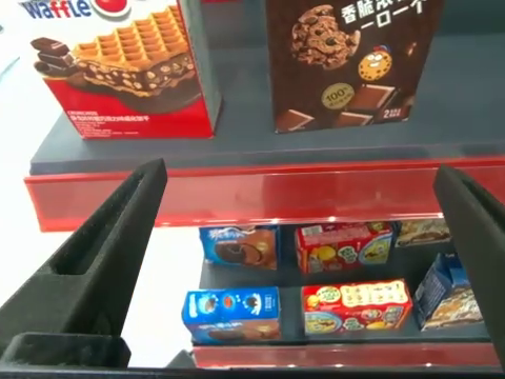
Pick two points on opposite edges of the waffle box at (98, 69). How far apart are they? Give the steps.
Actual size ~ 9.6 cm
Endpoints: (34, 69), (210, 69)
Size in pixels = 210 - 34 = 176 px
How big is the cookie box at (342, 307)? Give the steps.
Actual size ~ 13.8 cm
Endpoints: (304, 310), (412, 303)
Size in pixels = sqrt((412 - 304)**2 + (310 - 303)**2) = 108 px
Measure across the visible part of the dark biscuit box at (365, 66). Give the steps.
Actual size ~ 8.1 cm
Endpoints: (270, 66), (423, 66)
Size in pixels = 423 - 270 = 153 px
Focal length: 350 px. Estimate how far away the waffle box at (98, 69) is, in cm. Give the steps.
Depth = focal length * actual size / size in pixels = 350 * 9.6 / 176 = 19.1 cm
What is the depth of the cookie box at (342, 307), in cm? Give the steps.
Depth = focal length * actual size / size in pixels = 350 * 13.8 / 108 = 44.7 cm
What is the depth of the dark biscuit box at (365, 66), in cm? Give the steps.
Depth = focal length * actual size / size in pixels = 350 * 8.1 / 153 = 18.5 cm
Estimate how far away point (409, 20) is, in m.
0.159
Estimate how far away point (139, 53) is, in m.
0.180
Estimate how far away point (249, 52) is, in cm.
28.3
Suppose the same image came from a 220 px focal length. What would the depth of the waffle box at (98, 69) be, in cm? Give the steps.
Depth = focal length * actual size / size in pixels = 220 * 9.6 / 176 = 12.0 cm
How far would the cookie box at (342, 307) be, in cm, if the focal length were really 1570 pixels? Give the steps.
Depth = focal length * actual size / size in pixels = 1570 * 13.8 / 108 = 200.6 cm
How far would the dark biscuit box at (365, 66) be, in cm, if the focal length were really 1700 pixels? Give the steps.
Depth = focal length * actual size / size in pixels = 1700 * 8.1 / 153 = 90.0 cm
